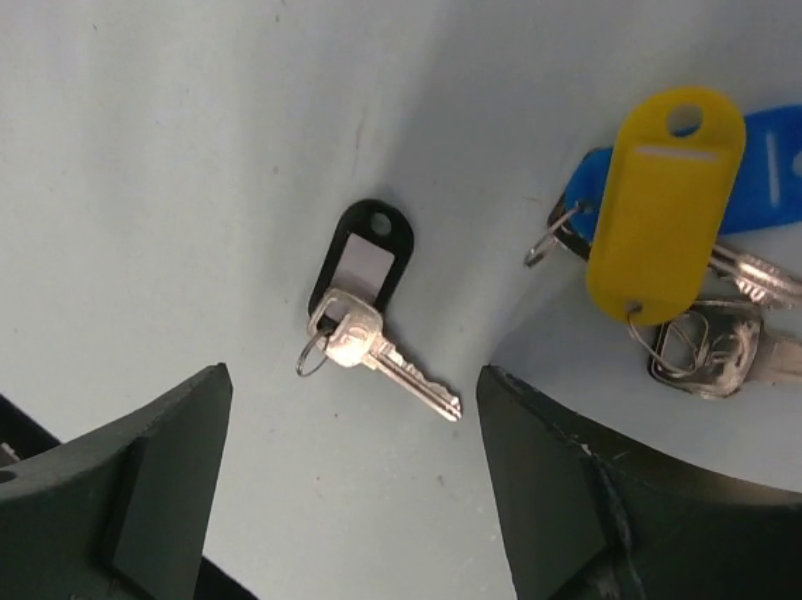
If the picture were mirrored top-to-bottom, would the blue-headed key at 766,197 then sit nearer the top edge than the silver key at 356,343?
No
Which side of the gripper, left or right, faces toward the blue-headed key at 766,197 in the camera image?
Right
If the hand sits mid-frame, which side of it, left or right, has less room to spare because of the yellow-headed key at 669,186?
Right
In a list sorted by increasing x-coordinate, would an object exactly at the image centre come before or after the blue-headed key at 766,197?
Before
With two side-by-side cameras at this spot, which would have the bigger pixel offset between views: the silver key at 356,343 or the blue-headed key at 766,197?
The blue-headed key
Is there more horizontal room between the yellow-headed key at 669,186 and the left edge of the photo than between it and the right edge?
Yes
